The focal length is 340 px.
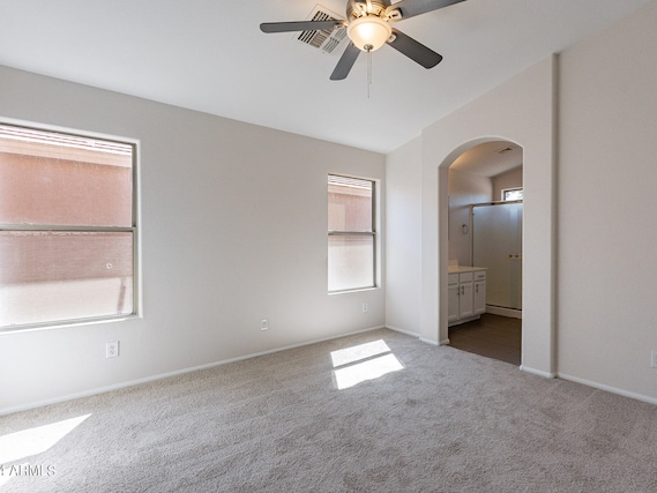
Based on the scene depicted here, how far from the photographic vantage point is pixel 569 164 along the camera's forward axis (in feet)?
10.0

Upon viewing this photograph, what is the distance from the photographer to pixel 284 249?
402 centimetres

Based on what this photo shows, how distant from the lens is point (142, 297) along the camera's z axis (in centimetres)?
317

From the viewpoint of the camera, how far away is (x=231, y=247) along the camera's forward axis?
3644 mm

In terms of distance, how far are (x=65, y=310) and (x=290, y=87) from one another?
2.72m

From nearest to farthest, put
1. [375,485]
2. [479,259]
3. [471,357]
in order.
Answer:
[375,485] < [471,357] < [479,259]

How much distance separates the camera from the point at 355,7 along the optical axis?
1.95 metres

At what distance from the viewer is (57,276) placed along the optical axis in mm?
2915

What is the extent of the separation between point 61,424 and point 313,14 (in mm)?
3354

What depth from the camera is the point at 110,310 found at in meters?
3.13

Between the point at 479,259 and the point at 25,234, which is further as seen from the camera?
the point at 479,259

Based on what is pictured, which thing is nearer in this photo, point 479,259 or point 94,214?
point 94,214

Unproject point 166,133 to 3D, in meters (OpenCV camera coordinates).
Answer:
(-1.50, -1.05, 3.26)

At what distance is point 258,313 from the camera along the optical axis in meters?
3.84

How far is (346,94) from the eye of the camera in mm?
3337

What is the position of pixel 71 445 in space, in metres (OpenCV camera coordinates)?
(-1.62, 1.25, 2.24)

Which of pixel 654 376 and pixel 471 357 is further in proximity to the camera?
pixel 471 357

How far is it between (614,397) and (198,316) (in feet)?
12.3

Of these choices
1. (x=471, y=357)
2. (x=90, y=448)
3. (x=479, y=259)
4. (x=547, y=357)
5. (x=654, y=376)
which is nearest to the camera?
(x=90, y=448)

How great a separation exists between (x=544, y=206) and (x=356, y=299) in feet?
8.21

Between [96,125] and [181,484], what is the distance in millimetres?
2783

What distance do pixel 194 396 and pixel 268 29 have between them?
2759 millimetres

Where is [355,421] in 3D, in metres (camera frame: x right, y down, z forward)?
(0.19, 1.24, 2.42)
